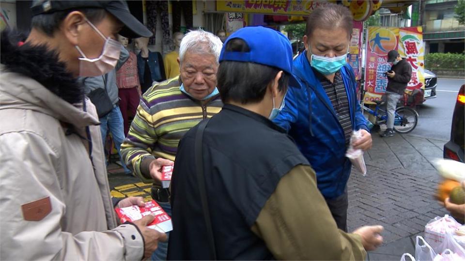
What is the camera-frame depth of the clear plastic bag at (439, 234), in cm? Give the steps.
Edges: (451, 216), (429, 244)
Real span across the view ≈ 26.2 cm
Span in the image = sqrt((451 - 429)^2 + (244 - 216)^2) = 36 px
Focal length ≈ 390 px
Distance = focal length * real span / span in the image = 390 * 26.2 / 36 = 283.8 cm
